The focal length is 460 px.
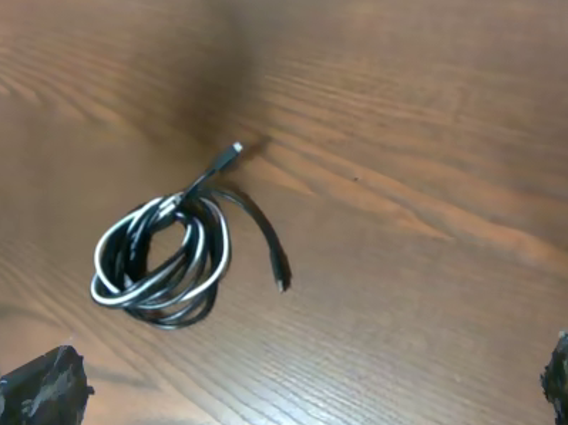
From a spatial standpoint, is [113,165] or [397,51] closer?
[397,51]

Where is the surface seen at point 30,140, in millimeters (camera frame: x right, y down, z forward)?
(-267, -77, 500)

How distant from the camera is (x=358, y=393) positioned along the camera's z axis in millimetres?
297

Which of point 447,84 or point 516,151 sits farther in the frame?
point 447,84

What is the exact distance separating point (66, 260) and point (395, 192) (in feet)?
0.99

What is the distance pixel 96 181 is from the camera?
1.460 ft

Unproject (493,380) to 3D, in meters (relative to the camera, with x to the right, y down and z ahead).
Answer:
(0.126, 0.101, 0.269)

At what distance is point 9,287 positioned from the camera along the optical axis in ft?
1.47

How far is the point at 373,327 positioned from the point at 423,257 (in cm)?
5.7

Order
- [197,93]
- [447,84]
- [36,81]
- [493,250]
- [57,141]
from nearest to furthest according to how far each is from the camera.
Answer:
[493,250] < [447,84] < [197,93] < [57,141] < [36,81]

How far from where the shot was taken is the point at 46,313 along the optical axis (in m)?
0.42

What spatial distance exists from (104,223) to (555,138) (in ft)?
1.21

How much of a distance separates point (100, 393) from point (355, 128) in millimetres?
293

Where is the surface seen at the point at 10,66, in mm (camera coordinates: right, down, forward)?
(-319, -172, 553)

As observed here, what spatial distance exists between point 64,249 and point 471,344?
14.09 inches

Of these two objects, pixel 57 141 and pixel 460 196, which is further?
pixel 57 141

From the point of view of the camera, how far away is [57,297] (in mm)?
422

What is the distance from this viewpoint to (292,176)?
36.3cm

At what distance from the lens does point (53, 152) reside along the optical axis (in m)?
0.48

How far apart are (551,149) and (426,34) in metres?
0.13

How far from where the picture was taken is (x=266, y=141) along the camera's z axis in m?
0.38

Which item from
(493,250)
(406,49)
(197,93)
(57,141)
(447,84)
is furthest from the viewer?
(57,141)

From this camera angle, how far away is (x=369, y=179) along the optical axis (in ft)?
1.11
